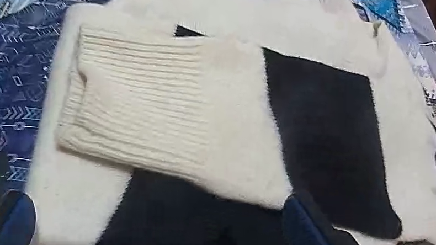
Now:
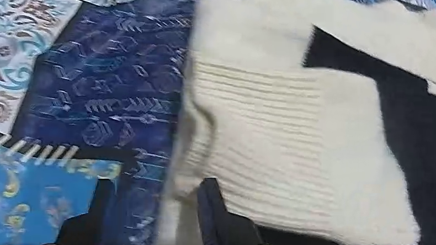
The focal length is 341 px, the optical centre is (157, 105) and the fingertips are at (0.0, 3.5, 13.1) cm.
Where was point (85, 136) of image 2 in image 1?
out of view
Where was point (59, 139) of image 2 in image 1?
out of view
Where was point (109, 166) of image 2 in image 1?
out of view
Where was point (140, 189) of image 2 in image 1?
[12, 189]
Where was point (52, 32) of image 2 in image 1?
out of view
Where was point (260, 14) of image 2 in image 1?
[122, 19]
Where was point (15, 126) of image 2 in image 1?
out of view
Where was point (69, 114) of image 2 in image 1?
out of view
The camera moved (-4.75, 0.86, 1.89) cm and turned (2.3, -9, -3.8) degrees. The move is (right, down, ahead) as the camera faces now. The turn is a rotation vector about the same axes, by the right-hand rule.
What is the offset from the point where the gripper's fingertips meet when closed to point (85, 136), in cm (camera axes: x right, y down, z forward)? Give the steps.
In image 1: out of view, so can't triangulate
Depth ~ 19.1 cm
Right of the camera = (x - centre x) * depth / focal length = (85 - 157) * 19.1 / 341 = -4.0 cm
Down from the camera = (y - centre y) * depth / focal length = (136 - 105) * 19.1 / 341 = 1.7 cm
Offset = (right, down, depth) - fingertips = (-4.0, 1.7, 19.1) - (0.0, 3.5, 13.1) = (-4.0, -1.8, 6.0) cm
Between the fingers? no
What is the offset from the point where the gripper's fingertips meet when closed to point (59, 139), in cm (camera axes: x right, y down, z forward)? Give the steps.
In image 1: out of view, so can't triangulate
Depth ~ 19.7 cm
Right of the camera ~ -5.9 cm
Down from the camera ~ 2.0 cm
Offset = (right, down, depth) - fingertips = (-5.9, 2.0, 19.7) - (0.0, 3.5, 13.1) = (-5.9, -1.5, 6.6) cm
Between the fingers? no
